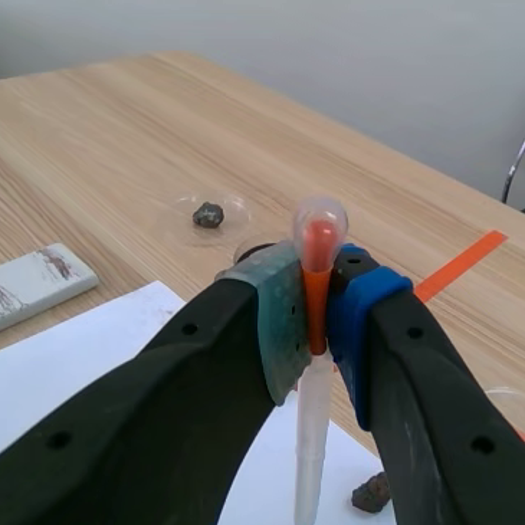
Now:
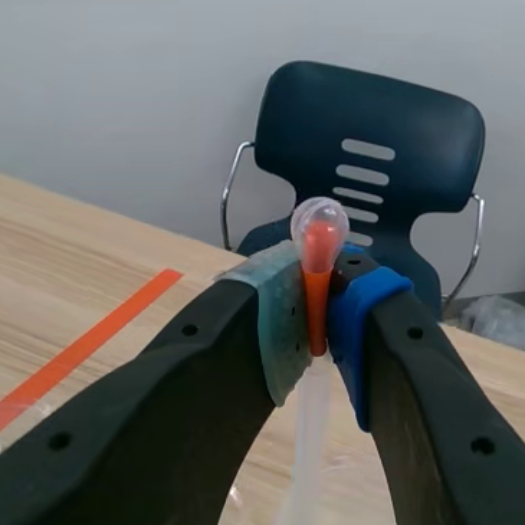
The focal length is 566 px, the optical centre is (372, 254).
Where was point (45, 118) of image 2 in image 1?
[367, 87]
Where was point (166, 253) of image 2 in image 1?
[492, 217]
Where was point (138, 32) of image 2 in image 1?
[459, 15]
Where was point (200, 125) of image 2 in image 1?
[495, 104]
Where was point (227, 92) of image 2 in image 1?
out of view
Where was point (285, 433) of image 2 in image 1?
out of view
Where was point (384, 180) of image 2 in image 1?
out of view
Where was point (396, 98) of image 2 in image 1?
out of view
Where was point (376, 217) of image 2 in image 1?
out of view
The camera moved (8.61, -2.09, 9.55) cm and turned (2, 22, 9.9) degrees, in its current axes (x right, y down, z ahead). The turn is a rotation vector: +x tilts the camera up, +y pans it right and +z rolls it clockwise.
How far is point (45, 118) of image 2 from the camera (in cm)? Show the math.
Match in image 1: (367, 87)
Lens distortion: too large to triangulate
Depth by eye ≈ 107.6 cm
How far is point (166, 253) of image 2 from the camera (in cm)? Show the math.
Match in image 1: (492, 217)
Lens distortion: small
Corrected for the turn = (492, 217) rotated by (-2, -22, -9.9) degrees = (267, 236)
Disparity in x = 267 − 166 = 101 px
Pixels from centre = 267 − 372 = -105 px
Depth = (focal length × move right − pixels from centre × move ahead) / disparity = (566 × 8.61 − (-105) × 9.55) / 101 = (4873.26 − (-1002.75)) / 101 = 5876.01 / 101 = 58.2 cm
